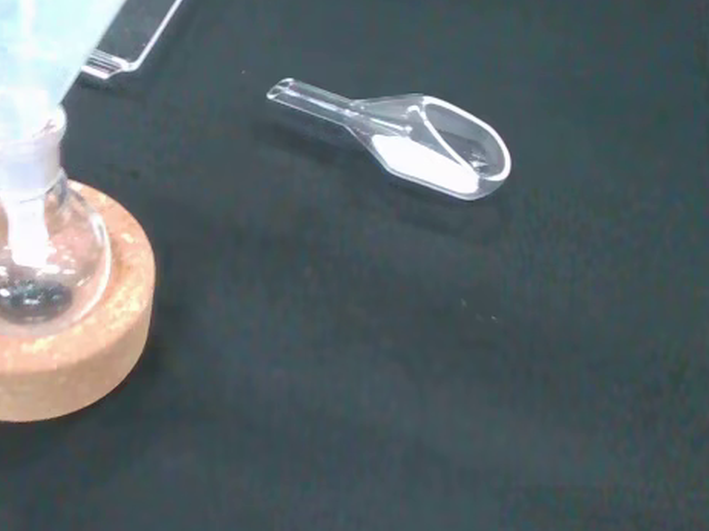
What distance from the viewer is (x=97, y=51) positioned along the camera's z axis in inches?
15.67

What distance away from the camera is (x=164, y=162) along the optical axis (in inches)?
14.59

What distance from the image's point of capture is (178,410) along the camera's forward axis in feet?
1.002

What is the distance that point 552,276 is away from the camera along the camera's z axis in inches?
15.11

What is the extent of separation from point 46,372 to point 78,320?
1.9 cm

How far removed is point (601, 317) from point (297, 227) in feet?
0.410

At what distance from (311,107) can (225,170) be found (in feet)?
0.158

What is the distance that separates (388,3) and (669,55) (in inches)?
6.01

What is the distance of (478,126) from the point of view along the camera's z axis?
399mm

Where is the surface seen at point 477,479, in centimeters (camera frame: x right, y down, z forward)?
(4.1, 7.2, 31.7)

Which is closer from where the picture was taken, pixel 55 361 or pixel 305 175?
pixel 55 361

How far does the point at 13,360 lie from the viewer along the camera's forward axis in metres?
0.268

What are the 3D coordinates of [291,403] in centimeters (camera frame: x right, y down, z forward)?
(-2.1, 4.7, 31.8)

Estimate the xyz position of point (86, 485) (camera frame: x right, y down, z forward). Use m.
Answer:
(-0.082, 0.067, 0.282)

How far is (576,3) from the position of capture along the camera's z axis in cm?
51.3

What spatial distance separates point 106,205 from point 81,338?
0.053m

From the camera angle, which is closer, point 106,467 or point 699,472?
point 106,467

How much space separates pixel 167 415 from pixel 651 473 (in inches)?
6.68

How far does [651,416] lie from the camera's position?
352 millimetres

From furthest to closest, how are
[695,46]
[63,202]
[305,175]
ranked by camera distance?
1. [695,46]
2. [305,175]
3. [63,202]

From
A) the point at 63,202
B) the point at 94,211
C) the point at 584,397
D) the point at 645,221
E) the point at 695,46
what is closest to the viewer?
the point at 63,202

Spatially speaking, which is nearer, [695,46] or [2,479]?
[2,479]

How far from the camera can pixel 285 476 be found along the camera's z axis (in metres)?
0.301
